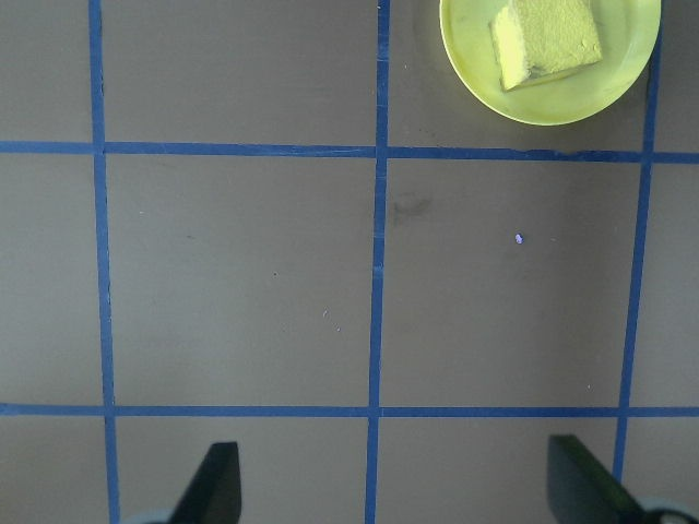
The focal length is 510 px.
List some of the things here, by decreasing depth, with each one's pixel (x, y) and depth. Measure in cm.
yellow plate: [628, 30], 43.1 cm
yellow cake slice: [534, 40], 37.5 cm

